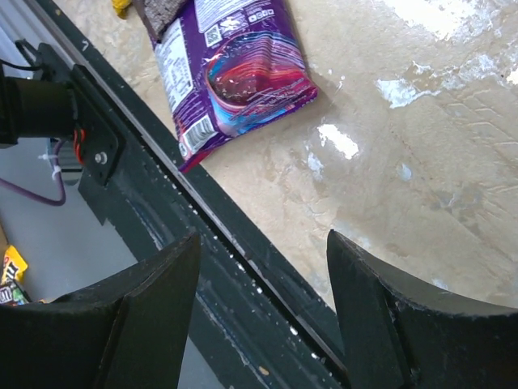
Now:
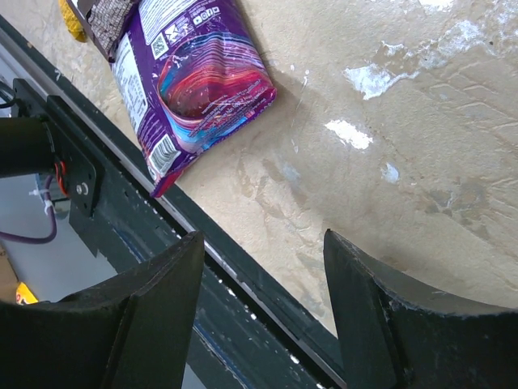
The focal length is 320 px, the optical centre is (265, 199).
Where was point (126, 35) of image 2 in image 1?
[178, 20]
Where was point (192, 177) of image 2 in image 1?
[217, 158]
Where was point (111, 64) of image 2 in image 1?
[156, 44]
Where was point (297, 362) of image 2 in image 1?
[295, 334]
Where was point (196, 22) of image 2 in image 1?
[251, 19]
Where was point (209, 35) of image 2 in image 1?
[261, 33]
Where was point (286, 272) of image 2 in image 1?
[297, 252]
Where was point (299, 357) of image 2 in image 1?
[298, 329]
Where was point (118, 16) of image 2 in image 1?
[175, 3]
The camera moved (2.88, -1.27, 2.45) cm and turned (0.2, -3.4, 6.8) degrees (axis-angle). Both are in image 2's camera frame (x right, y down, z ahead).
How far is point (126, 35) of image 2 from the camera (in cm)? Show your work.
Match in image 1: (178, 20)
Lens distortion: small
Corrected for the turn = (178, 20) rotated by (-0.2, 3.4, -6.8) degrees = (178, 35)
Shift in x = 178 − 126 = 52 px
Pixels from centre = 178 − 265 = -87 px
Depth = (focal length × move right − pixels from centre × move ahead) / shift = (320 × 2.88 − (-87) × 2.45) / 52 = (921.6 − (-213.15)) / 52 = 1134.75 / 52 = 21.8 cm
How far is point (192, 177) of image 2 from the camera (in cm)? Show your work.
Match in image 1: (217, 158)
Lens distortion: small
Corrected for the turn = (217, 158) rotated by (-0.2, 3.4, -6.8) degrees = (232, 164)
Shift in x = 232 − 192 = 40 px
Pixels from centre = 232 − 265 = -33 px
Depth = (focal length × move right − pixels from centre × move ahead) / shift = (320 × 2.88 − (-33) × 2.45) / 40 = (921.6 − (-80.85)) / 40 = 1002.45 / 40 = 25.1 cm
